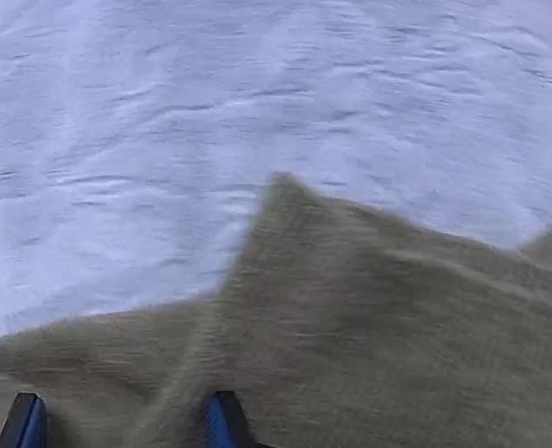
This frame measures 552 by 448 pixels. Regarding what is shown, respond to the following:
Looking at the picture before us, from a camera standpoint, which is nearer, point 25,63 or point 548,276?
point 548,276

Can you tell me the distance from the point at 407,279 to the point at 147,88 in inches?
4.08

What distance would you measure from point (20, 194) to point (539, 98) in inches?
7.11

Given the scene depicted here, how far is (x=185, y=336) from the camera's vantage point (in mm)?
122

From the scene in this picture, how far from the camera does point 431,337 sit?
0.12m

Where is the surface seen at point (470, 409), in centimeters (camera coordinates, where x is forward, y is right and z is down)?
(11.4, 5.1, 4.3)

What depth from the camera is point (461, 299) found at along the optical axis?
0.12 m

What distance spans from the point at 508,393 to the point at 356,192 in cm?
6.8

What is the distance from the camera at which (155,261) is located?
0.471ft

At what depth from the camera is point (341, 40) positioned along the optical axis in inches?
6.30

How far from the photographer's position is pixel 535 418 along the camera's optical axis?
11.3cm

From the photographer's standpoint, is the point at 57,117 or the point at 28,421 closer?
the point at 28,421

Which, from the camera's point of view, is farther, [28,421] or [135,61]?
[135,61]

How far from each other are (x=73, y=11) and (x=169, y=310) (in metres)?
0.13

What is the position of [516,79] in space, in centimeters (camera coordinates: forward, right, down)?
(15.1, 8.3, -4.9)

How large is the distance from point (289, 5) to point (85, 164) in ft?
0.29

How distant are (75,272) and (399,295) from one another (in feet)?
0.31

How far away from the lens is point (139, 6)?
0.17 meters

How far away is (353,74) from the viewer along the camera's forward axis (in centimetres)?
15.6

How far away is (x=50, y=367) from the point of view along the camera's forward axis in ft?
0.40

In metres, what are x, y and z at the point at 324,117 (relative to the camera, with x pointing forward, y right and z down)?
(0.153, 0.016, -0.032)
